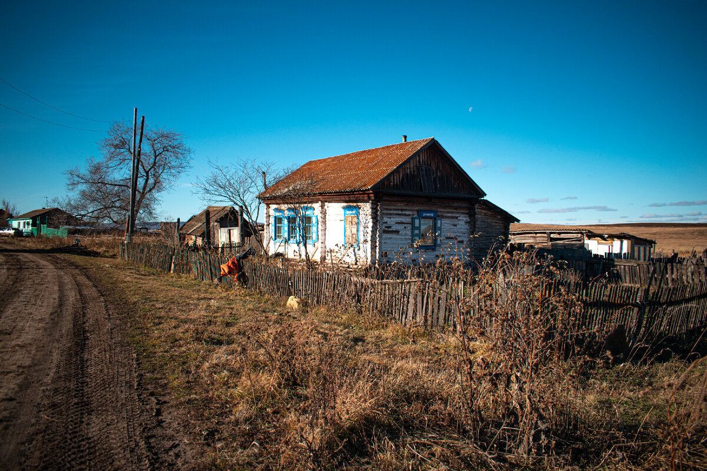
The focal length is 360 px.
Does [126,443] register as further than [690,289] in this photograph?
No

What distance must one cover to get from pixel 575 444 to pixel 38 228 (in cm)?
6867

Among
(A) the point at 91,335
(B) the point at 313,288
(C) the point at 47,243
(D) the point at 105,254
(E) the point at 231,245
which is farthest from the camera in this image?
(C) the point at 47,243

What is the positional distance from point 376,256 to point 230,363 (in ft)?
31.2

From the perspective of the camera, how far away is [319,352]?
5051 mm

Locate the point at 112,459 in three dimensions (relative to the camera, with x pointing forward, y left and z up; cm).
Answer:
(303, 204, -190)

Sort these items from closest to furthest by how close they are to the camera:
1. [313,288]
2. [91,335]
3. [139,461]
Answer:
1. [139,461]
2. [91,335]
3. [313,288]

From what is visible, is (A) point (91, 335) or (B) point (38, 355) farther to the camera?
(A) point (91, 335)

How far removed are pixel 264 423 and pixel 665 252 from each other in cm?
3347

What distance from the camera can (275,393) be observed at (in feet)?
13.7

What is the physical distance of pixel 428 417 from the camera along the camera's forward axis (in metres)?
3.51

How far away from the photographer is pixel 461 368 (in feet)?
11.5

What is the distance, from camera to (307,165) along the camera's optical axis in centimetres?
2217

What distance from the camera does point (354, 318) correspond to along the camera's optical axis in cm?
768

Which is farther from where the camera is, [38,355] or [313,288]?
[313,288]

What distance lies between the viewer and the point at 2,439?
3.24 metres

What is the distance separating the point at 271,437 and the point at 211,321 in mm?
4483

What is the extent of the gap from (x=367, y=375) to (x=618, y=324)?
13.3 feet

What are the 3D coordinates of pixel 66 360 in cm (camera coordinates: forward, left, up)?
(518, 416, -181)

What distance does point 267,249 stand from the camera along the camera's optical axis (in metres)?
19.0

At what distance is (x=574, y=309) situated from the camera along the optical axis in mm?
5125

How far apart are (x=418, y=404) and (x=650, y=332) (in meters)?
5.23

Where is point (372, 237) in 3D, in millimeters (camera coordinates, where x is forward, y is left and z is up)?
(14273, -766, -82)
